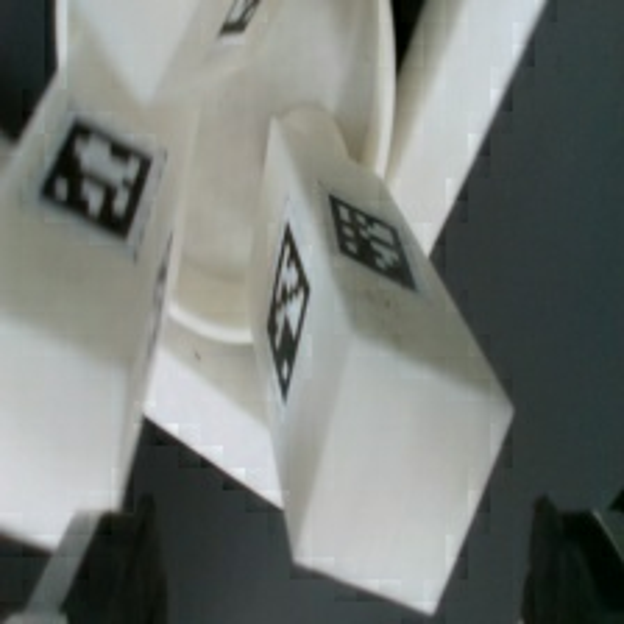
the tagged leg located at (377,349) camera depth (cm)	8.4
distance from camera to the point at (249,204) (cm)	17.4
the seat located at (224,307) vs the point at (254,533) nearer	seat located at (224,307)
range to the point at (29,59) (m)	0.155
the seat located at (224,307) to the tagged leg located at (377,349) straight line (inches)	4.0
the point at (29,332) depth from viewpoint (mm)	88
